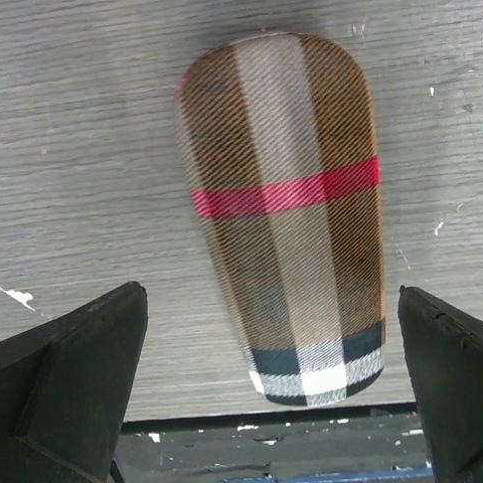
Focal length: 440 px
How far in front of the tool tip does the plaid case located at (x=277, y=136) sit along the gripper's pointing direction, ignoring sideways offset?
About 2 centimeters along the axis.
